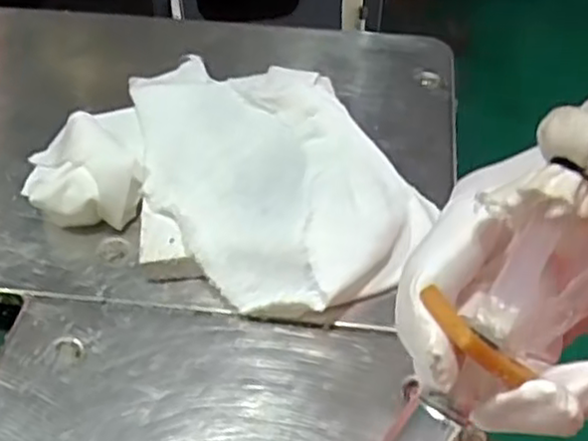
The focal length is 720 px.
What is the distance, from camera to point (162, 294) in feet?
1.311

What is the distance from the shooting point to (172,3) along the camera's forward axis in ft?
5.253

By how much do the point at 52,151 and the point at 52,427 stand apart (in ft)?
0.650

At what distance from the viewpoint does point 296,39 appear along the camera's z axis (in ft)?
1.914

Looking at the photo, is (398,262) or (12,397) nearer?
(12,397)

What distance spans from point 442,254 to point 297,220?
0.604 feet

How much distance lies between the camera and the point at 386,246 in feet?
1.307

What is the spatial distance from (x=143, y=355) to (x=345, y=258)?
0.117 metres

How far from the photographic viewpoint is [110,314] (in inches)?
15.45

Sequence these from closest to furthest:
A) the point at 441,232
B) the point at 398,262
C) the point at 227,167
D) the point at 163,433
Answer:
the point at 441,232 < the point at 163,433 < the point at 398,262 < the point at 227,167

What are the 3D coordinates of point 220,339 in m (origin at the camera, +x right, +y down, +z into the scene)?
(-0.039, 0.063, 0.379)

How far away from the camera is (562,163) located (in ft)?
0.700

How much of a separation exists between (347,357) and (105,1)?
1.556 metres

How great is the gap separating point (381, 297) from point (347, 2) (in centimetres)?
148.7

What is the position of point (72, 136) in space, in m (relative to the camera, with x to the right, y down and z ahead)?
(-0.141, -0.053, 0.463)

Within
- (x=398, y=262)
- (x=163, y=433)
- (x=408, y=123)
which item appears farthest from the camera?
(x=408, y=123)

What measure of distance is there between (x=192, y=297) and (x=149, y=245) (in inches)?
1.48

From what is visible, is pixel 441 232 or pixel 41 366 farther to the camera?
pixel 41 366

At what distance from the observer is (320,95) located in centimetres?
47.9

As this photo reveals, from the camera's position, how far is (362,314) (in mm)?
390

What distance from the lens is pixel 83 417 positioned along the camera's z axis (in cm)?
34.8

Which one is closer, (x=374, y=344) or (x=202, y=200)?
(x=374, y=344)

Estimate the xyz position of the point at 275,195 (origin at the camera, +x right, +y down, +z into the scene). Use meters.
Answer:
(-0.011, -0.015, 0.426)
